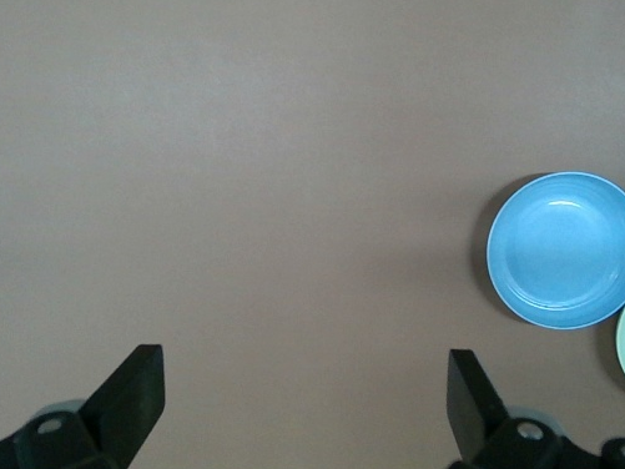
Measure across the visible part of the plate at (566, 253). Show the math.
Physical span ≈ 19.6 cm
Opposite edges: (567, 172), (567, 328)
Span in pixels = 328 - 172 = 156 px
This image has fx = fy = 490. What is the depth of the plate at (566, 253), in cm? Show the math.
Distance from the camera = focal length * physical span / span in pixels = 490 * 19.6 / 156 = 61.6 cm
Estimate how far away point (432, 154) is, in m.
0.611
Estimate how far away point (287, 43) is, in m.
0.602
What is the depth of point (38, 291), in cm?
64.6
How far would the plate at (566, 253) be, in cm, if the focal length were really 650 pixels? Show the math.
Distance from the camera = focal length * physical span / span in pixels = 650 * 19.6 / 156 = 81.7 cm
